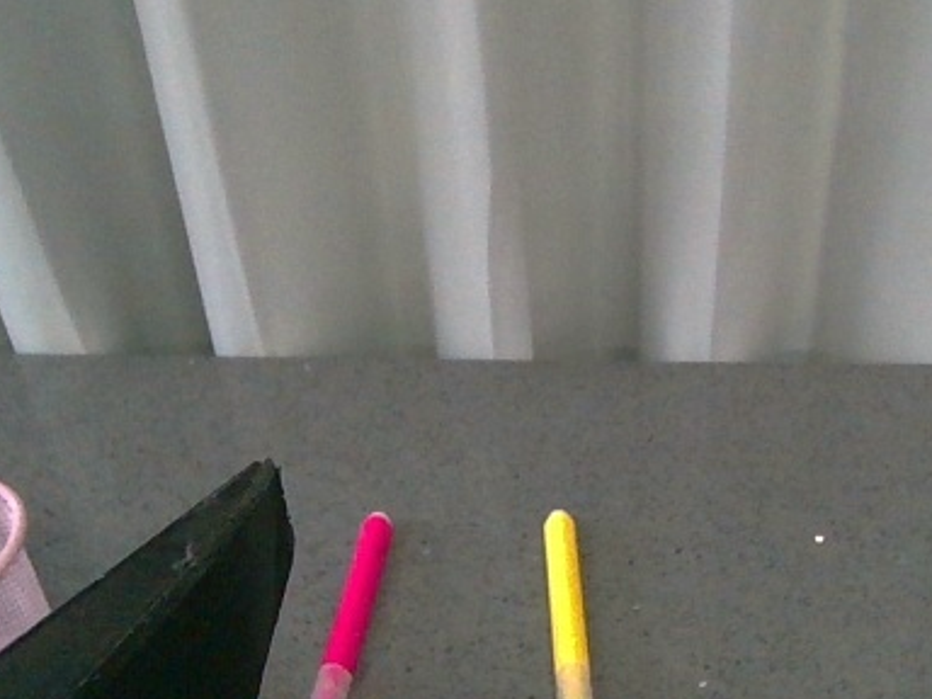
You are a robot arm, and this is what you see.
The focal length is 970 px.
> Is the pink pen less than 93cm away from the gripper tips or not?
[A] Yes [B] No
[A] Yes
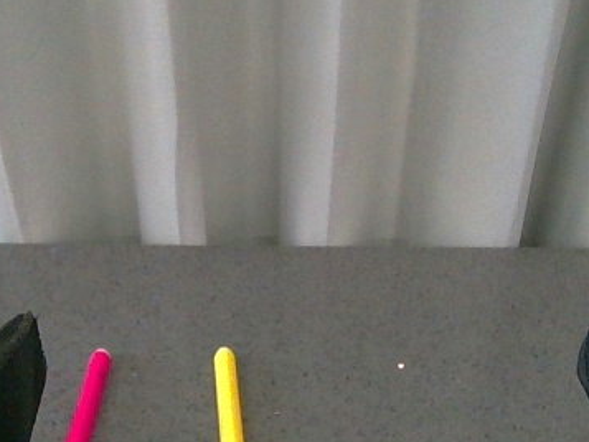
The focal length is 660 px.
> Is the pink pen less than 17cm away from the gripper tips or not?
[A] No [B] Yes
[A] No
